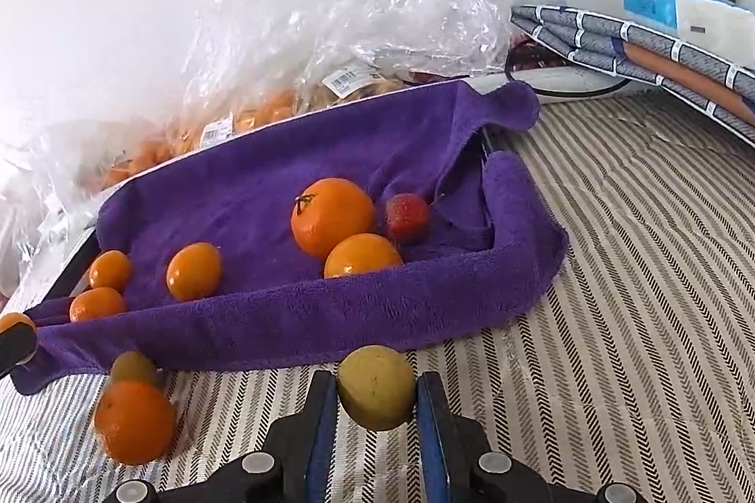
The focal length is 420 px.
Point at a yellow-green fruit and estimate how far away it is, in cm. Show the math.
Location: (377, 400)
Edge pixels: (376, 345), (376, 431)
Size in pixels = 431 - 345 = 86 px
True size ~ 2.5 cm
Depth = focal length * true size / size in pixels = 420 * 2.5 / 86 = 12.2 cm
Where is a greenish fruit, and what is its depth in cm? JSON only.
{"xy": [134, 367], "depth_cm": 18.4}
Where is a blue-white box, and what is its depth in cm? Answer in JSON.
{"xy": [686, 15], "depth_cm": 21.3}
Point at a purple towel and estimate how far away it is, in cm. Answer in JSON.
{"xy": [247, 197], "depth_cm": 31.1}
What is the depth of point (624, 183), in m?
0.205
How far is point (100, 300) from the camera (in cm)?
21.8
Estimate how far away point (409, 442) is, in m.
0.139
